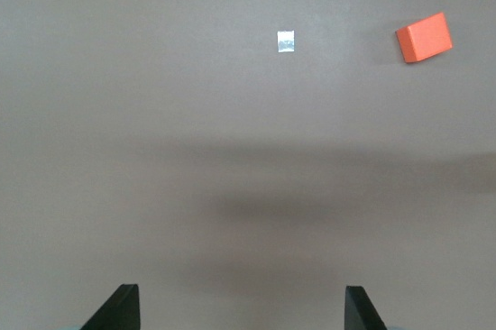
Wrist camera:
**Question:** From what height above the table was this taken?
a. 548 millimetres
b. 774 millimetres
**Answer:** a. 548 millimetres

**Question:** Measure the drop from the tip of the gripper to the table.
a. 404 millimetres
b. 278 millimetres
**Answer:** a. 404 millimetres

